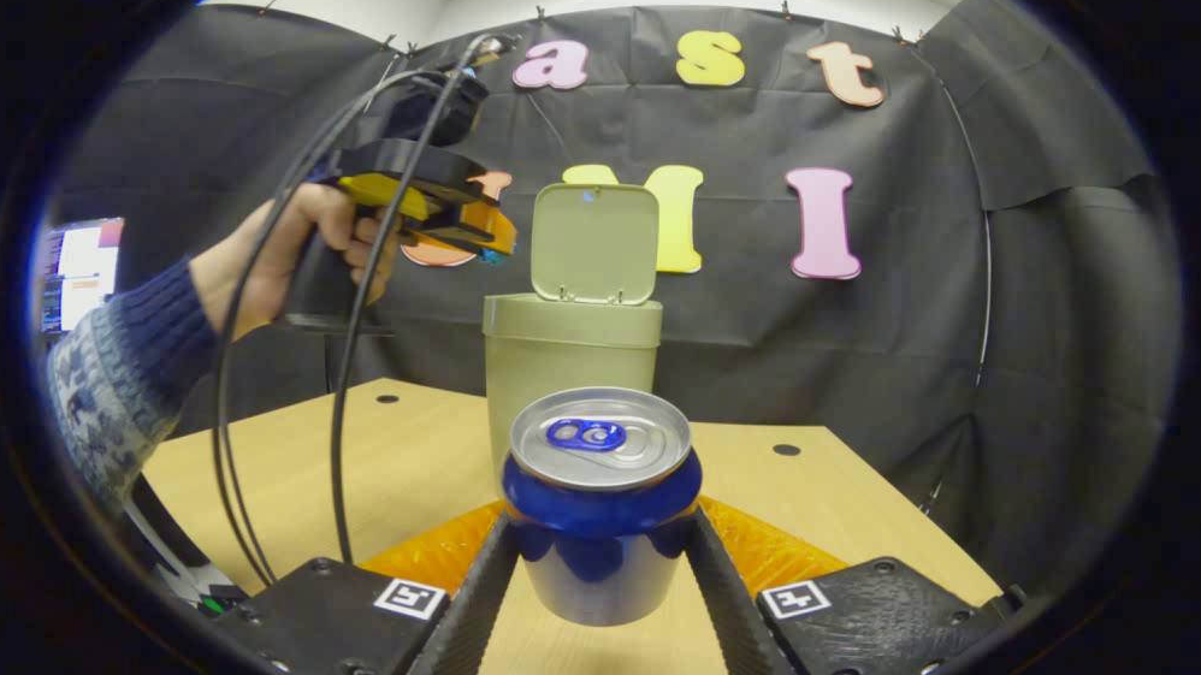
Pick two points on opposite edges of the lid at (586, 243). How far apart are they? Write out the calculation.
Physical size: about 18.8 cm
Edges: (532, 242), (656, 245)
Size in pixels = sqrt((656 - 532)^2 + (245 - 242)^2) = 124 px
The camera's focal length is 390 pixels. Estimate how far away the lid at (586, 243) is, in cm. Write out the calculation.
Depth = focal length * physical size / size in pixels = 390 * 18.8 / 124 = 59.1 cm
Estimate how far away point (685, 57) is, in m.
0.794
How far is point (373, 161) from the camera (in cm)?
15.6
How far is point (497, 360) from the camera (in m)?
0.417
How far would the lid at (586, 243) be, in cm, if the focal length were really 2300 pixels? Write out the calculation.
Depth = focal length * physical size / size in pixels = 2300 * 18.8 / 124 = 348.7 cm
